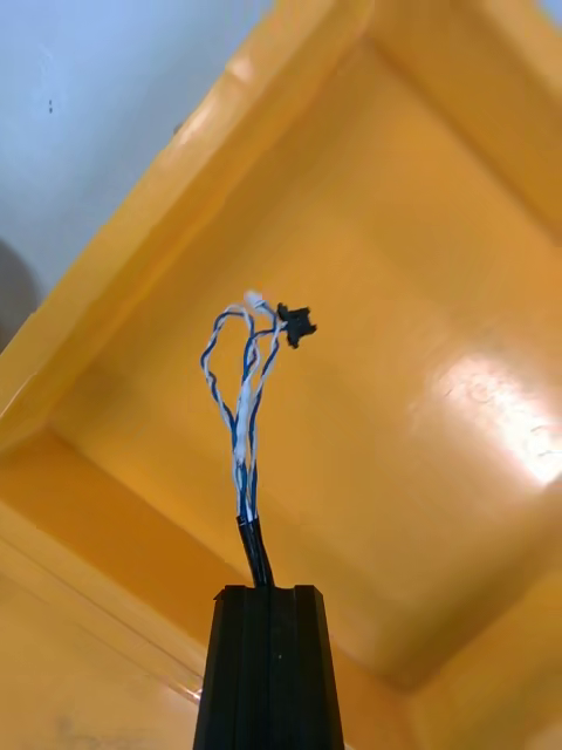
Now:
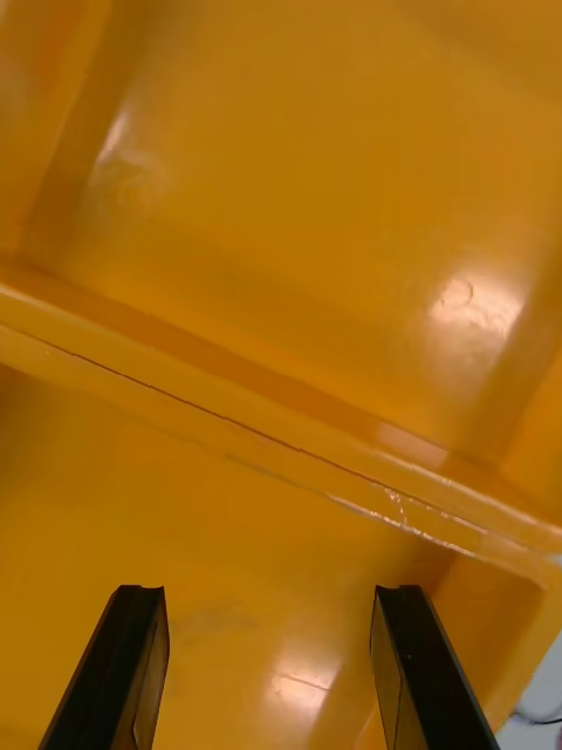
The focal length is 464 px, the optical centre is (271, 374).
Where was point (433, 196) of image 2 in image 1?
[426, 472]
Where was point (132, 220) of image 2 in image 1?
[154, 423]
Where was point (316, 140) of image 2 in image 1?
[337, 401]
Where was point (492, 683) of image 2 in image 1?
out of view
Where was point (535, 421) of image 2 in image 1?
[453, 673]
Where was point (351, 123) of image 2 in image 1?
[373, 396]
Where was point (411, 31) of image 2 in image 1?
[452, 334]
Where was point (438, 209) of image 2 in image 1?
[426, 484]
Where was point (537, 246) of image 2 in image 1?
[504, 535]
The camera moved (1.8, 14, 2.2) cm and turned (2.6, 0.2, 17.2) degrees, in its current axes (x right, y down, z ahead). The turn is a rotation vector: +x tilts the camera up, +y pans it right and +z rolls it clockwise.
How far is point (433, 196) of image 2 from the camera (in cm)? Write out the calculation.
Match in image 1: (426, 472)
Lens distortion: small
Without the rotation = (426, 472) rotated by (-2.6, -0.2, -17.2) degrees = (451, 443)
Disparity in y = 443 - 196 = 247 px
Pixels from centre = 443 - 374 = 69 px
Depth = (focal length * move down - pixels from centre * move ahead) / disparity = (464 * 14 - 69 * 2.2) / 247 = (6496 - 151.8) / 247 = 6344.2 / 247 = 25.7 cm
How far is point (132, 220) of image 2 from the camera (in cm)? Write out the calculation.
Match in image 1: (154, 423)
Lens distortion: small
Without the rotation = (154, 423) rotated by (-2.6, -0.2, -17.2) degrees = (174, 477)
Disparity in y = 477 - 220 = 257 px
Pixels from centre = 477 - 374 = 103 px
Depth = (focal length * move down - pixels from centre * move ahead) / disparity = (464 * 14 - 103 * 2.2) / 257 = (6496 - 226.6) / 257 = 6269.4 / 257 = 24.4 cm
